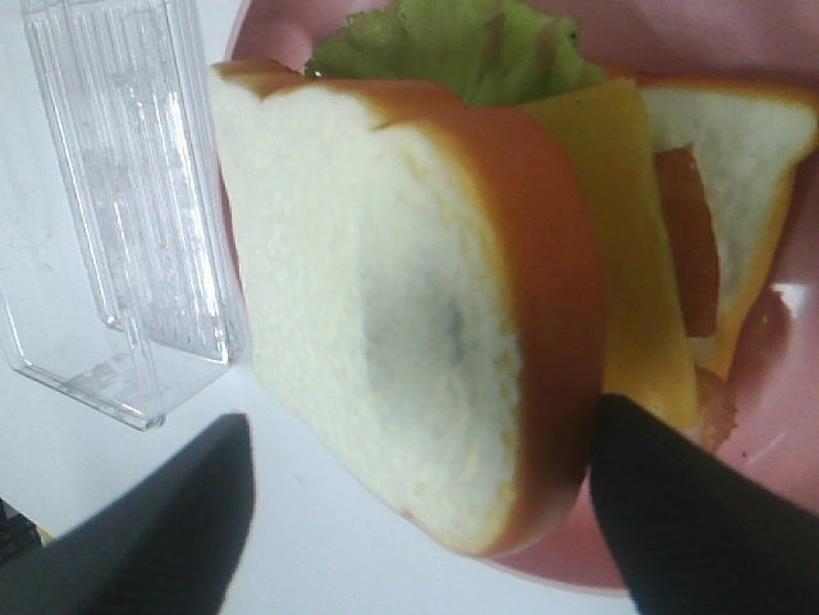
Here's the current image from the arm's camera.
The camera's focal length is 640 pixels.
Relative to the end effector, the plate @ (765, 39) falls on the right.
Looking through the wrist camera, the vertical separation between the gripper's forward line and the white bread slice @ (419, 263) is 3.9cm up.
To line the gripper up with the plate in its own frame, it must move 7.2cm up.
